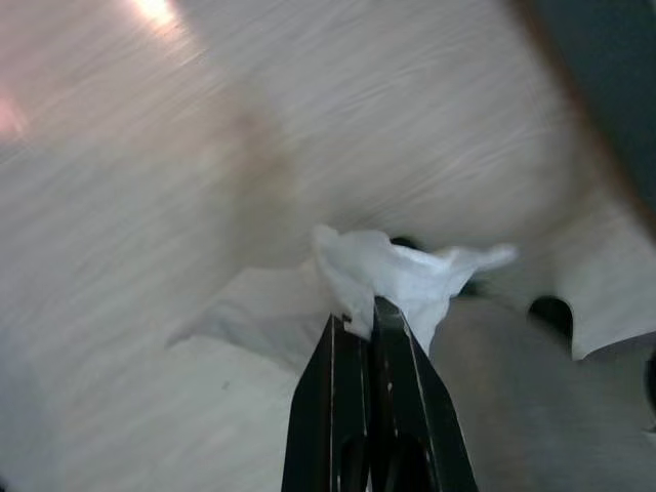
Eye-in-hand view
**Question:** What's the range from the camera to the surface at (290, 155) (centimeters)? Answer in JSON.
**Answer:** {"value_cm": 61.8}

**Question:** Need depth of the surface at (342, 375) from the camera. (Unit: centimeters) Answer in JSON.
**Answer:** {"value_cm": 7.5}

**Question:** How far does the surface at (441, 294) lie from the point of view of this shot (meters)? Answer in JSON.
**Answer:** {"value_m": 0.140}

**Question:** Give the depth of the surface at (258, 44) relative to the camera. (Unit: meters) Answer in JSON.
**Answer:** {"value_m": 0.634}

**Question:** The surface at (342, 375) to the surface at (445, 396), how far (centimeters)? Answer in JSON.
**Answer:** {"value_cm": 1.9}

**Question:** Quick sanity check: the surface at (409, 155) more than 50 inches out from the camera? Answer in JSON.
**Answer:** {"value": false}

